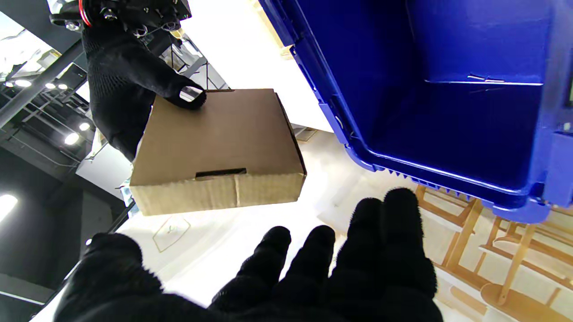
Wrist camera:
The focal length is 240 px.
[INFO] distant one of the blue turnover box, the package: blue turnover box
[INFO] the package real width (centimetres): 10.4
